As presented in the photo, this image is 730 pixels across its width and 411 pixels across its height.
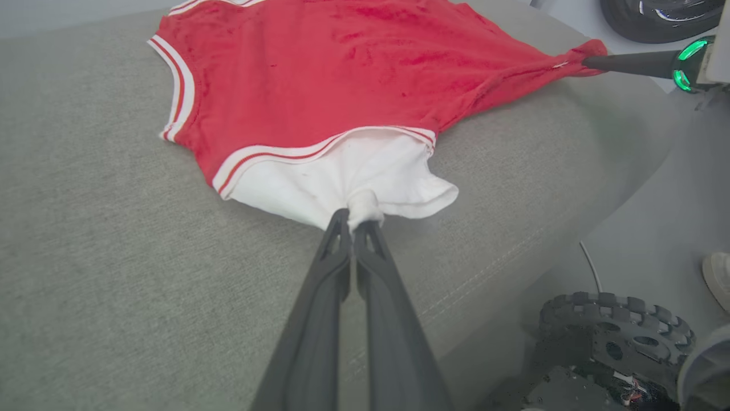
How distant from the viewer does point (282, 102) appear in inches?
9.64

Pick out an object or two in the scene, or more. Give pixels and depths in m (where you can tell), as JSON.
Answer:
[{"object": "black knobbly wheel", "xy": [616, 337], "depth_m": 0.391}, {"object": "green light", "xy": [693, 47]}, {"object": "white sleeve", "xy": [353, 176], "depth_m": 0.165}, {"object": "shirt", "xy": [341, 69], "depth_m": 0.288}]

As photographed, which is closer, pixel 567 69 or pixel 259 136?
pixel 259 136

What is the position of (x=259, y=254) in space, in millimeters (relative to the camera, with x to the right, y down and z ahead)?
(-69, 39, 181)

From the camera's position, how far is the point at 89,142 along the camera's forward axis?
20.1 centimetres

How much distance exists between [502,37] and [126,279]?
47.3 cm

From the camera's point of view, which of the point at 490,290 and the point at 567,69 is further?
the point at 567,69

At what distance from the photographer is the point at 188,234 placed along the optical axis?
6.94 inches

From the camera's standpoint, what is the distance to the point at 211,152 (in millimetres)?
203

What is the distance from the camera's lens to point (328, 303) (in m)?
0.067

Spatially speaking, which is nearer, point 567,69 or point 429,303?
point 429,303

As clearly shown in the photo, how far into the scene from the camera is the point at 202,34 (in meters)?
0.289

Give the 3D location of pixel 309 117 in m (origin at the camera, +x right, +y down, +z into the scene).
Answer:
(-0.047, -0.066, 0.236)

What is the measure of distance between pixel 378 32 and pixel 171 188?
0.289m

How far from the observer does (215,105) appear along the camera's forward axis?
0.232 m

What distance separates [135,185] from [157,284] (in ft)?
0.245

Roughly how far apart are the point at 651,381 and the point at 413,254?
0.462 metres

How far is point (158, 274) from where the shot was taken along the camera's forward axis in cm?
16.1
